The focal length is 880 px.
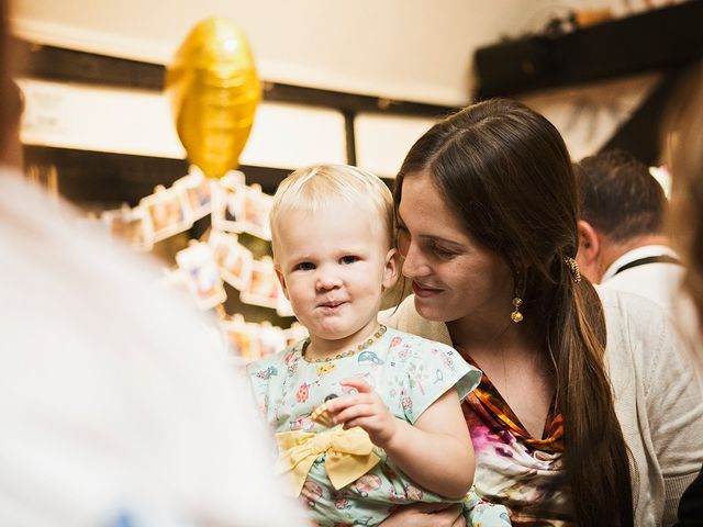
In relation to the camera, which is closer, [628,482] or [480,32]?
[628,482]

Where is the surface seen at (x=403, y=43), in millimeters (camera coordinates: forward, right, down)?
(6770, 400, -1688)

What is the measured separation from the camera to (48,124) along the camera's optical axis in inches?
187

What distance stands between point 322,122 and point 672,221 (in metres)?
5.49

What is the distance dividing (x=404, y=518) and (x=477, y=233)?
0.64m

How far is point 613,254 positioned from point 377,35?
3.91 m

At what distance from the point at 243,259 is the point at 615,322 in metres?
3.93

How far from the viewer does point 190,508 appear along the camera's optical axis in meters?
0.52

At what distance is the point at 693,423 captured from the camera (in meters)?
2.10

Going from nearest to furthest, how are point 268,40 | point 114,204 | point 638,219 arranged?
point 638,219 → point 114,204 → point 268,40

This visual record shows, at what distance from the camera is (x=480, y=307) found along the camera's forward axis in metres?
2.06

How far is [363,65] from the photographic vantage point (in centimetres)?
659

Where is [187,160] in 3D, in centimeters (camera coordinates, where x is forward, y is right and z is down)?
(548, -102, -64)

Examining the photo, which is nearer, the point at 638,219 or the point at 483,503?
the point at 483,503

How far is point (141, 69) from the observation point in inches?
208

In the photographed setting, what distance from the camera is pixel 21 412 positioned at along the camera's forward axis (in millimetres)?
497

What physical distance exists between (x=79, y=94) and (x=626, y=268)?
3.36 meters

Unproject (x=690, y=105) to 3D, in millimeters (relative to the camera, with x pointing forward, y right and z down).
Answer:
(1039, 399, -185)

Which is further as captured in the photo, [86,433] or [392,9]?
[392,9]

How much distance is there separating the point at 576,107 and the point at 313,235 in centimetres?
599

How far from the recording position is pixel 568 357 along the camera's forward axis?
6.47ft

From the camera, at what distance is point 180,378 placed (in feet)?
1.77

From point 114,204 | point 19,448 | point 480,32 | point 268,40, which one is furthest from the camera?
point 480,32
